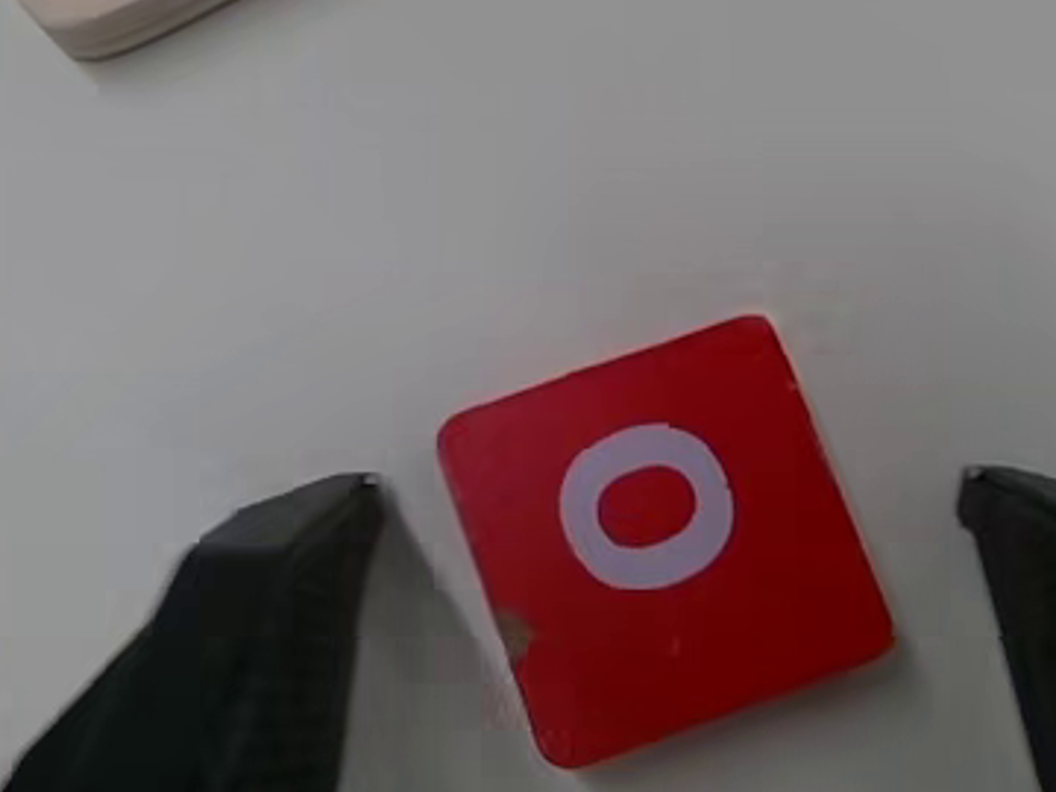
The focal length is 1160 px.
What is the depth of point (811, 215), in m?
0.115
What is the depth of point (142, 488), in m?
0.109
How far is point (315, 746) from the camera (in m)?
0.081
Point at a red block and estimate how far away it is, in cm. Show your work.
Position in the image: (670, 550)
Edge pixels: (603, 366), (726, 714)
Span in the image = sqrt((726 - 603)**2 + (714 - 366)**2) = 369 px
Physical span ~ 3.2 cm
Distance from the camera = focal length * physical span / span in the image = 1160 * 3.2 / 369 = 10.1 cm
